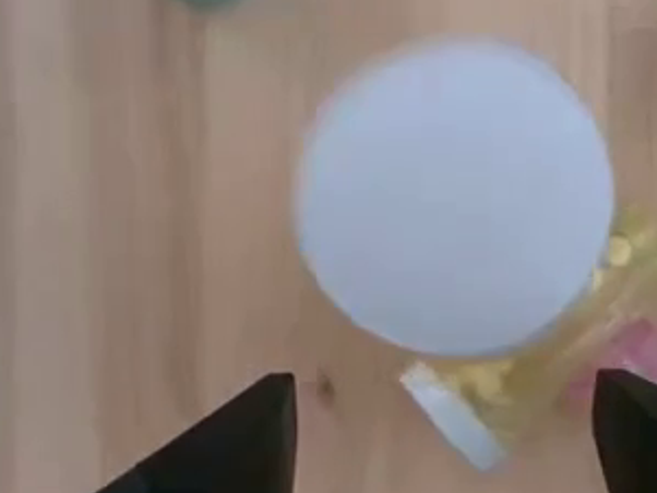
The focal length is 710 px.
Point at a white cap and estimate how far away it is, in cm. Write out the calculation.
Position in the image: (457, 184)
Edges: (456, 40), (456, 356)
Apparent size = 356 - 40 = 316 px
Actual size ≈ 4.5 cm
Distance from the camera = focal length * actual size / apparent size = 710 * 4.5 / 316 = 10.1 cm
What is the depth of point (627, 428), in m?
0.10
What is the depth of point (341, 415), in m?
0.17
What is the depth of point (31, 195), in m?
0.17
